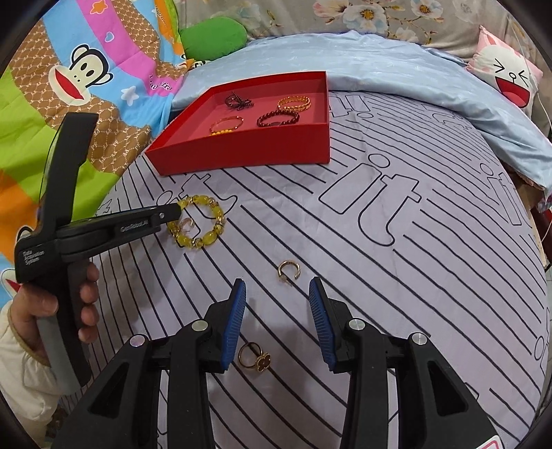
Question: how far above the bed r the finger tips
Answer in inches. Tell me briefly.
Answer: I'd estimate 1.0 inches.

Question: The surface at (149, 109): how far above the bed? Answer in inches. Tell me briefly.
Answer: Its height is 1.9 inches.

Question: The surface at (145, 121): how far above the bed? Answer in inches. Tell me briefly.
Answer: Its height is 1.3 inches.

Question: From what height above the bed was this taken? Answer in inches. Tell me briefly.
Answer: The camera is at 6.0 inches.

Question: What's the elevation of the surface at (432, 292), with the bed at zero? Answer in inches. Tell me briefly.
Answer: It's 0.0 inches up.

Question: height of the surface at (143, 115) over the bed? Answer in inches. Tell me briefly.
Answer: Its height is 1.8 inches.

